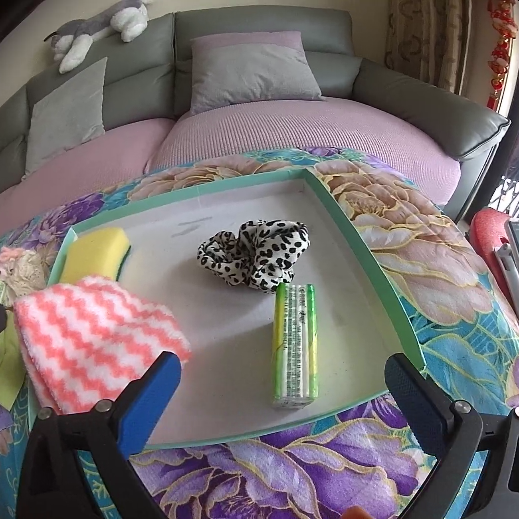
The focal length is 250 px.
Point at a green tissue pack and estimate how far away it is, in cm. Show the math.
Pixel: (296, 343)
Edges: (272, 346), (317, 345)
Span in the image = √((317 - 272)² + (346 - 345)²) = 45 px
Actual span ≈ 2.2 cm
Distance = focal length · actual span / span in the image = 250 · 2.2 / 45 = 12.2 cm
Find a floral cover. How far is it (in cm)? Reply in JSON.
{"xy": [436, 272], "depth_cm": 18.6}
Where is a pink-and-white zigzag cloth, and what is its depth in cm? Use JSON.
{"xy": [92, 339], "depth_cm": 12.2}
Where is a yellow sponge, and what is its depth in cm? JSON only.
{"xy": [94, 255], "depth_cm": 17.7}
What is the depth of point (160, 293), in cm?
19.0
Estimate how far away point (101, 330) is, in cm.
12.9
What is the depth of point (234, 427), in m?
0.13
